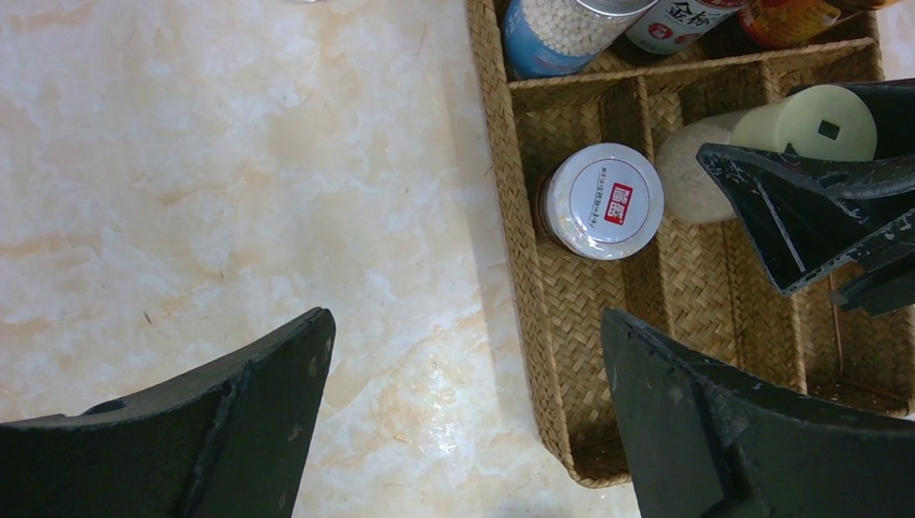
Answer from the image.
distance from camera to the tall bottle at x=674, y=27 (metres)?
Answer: 0.279
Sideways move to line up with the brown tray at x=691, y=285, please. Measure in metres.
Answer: right 0.172
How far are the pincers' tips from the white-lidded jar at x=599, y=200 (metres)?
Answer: 0.127
